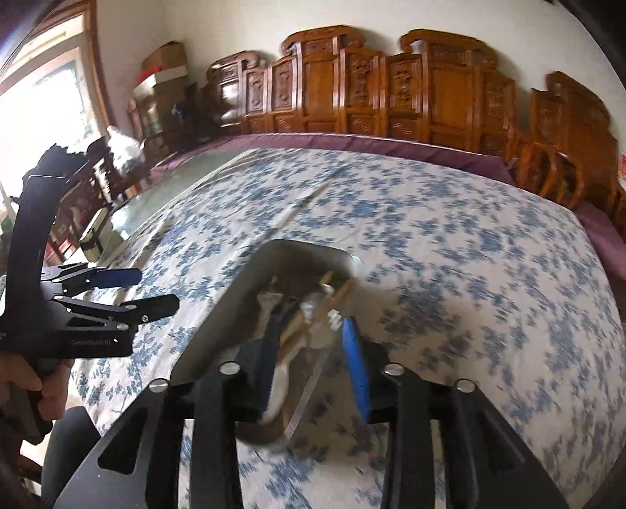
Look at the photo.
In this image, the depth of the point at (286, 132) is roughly 51.9 inches.
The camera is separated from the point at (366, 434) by 6.6 inches.
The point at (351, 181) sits 19.2 inches from the camera.
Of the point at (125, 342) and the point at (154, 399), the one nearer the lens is the point at (154, 399).
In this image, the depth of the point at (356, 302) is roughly 10.7 inches.
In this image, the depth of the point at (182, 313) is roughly 11.3 inches.
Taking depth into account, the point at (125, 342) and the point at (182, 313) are 7.7 inches apart.
